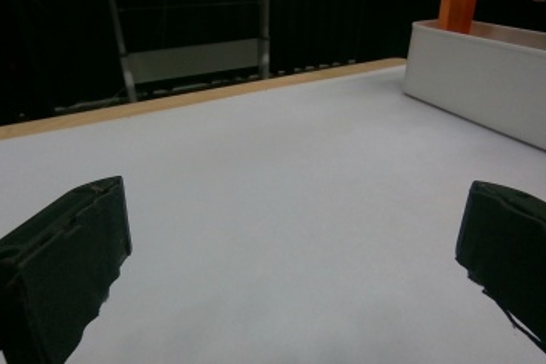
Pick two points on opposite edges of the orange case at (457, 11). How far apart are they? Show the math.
Actual size ≈ 4.0 cm
Edges: (441, 9), (473, 14)
Size in pixels = √((473 − 441)² + (14 − 9)²) = 32 px
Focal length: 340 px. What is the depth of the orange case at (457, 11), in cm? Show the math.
Distance = focal length × actual size ÷ size in pixels = 340 × 4.0 ÷ 32 = 42.5 cm
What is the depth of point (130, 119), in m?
0.413
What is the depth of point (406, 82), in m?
0.473
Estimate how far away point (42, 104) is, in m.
1.425
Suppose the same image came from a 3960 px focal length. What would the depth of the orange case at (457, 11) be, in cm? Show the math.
Distance = focal length × actual size ÷ size in pixels = 3960 × 4.0 ÷ 32 = 495.0 cm
